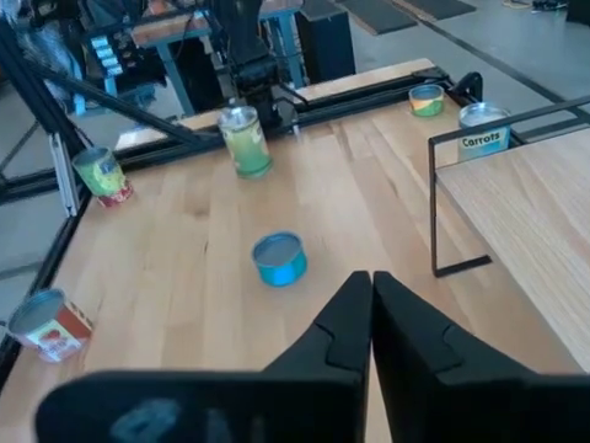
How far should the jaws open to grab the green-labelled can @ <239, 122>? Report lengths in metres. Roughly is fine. 0.06 metres
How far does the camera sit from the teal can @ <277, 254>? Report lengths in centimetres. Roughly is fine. 50 centimetres
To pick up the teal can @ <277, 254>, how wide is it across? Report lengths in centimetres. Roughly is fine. 6 centimetres
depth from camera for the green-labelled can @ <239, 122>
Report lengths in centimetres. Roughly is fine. 64 centimetres
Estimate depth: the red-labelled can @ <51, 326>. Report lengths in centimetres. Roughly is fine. 44 centimetres
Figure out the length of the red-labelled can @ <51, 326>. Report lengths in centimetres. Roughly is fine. 8 centimetres
